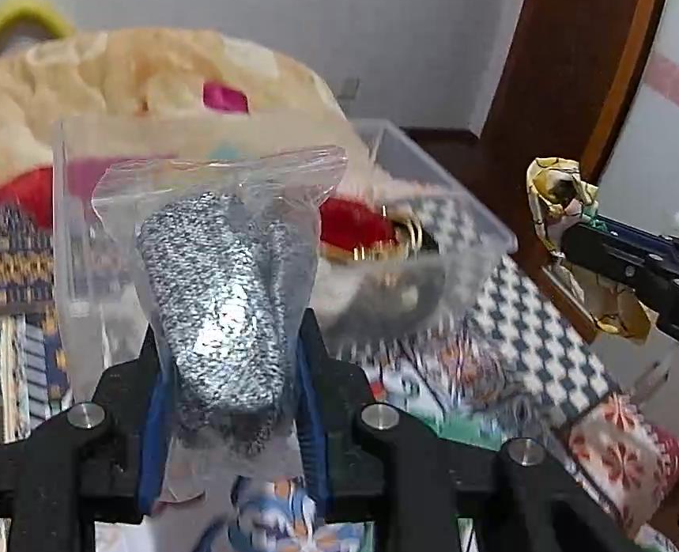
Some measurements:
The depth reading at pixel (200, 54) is 0.76 meters.
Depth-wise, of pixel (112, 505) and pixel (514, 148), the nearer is pixel (112, 505).
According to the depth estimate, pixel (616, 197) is 1.29 meters from the camera.
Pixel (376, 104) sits 2.08 meters from the camera.
